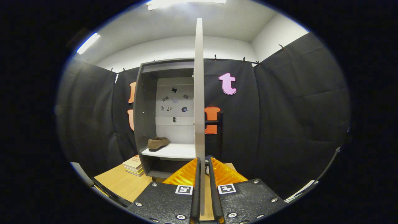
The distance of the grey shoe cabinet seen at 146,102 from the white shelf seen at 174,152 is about 0.387 m.
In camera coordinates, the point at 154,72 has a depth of 0.514 m.
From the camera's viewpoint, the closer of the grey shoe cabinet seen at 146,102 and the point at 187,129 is the grey shoe cabinet seen at 146,102.
